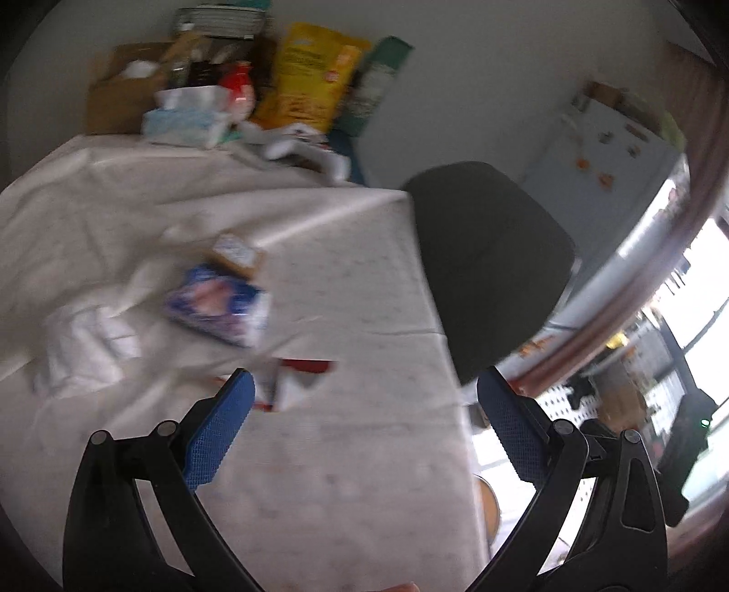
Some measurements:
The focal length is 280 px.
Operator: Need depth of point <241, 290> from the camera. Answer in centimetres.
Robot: Somewhere near 21.1 centimetres.
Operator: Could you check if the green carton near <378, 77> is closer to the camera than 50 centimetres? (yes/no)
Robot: No
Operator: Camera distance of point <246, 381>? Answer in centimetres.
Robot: Roughly 9.9 centimetres.
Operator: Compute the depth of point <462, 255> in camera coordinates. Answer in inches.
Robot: I'd say 25.0 inches.
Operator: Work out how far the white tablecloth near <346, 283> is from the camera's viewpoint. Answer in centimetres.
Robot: I'd estimate 30.3 centimetres.
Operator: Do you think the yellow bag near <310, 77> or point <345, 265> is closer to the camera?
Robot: It looks like point <345, 265> is nearer.
